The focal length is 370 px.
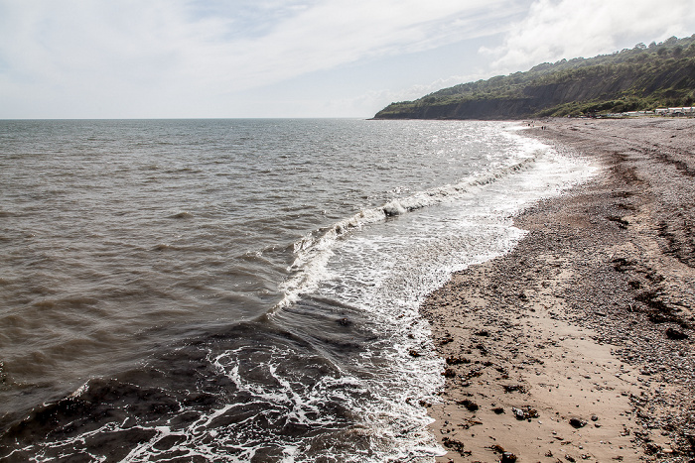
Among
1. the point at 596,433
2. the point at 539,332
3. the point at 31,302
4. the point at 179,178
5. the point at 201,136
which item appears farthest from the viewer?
the point at 201,136

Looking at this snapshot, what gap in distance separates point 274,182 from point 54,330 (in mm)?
19212

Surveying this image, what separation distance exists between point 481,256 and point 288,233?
25.6ft

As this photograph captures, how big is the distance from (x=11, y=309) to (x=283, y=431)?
8.38 metres

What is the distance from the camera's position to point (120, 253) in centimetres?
1303

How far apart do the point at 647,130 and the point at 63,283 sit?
191 ft

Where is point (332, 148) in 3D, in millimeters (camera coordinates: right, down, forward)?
(-2346, -12713, 55906)

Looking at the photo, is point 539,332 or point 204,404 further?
point 539,332

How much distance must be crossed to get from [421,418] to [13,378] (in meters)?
7.57

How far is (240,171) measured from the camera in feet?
105

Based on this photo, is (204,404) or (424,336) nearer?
(204,404)

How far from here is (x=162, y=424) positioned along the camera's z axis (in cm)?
586

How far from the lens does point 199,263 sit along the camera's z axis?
12.4 meters

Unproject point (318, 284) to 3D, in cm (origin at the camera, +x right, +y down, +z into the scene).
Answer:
(-89, 160, 1113)

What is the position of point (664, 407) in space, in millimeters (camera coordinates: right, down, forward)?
(4703, 2620, 5438)

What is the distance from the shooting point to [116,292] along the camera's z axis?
1028 cm

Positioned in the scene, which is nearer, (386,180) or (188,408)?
(188,408)

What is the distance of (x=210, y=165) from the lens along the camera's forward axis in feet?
114

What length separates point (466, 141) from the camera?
219ft

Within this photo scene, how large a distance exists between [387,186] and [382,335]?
60.3 ft

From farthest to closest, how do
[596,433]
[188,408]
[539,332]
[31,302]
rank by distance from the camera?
[31,302] > [539,332] > [188,408] > [596,433]

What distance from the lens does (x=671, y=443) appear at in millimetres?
4824

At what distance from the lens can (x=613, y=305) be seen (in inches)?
334
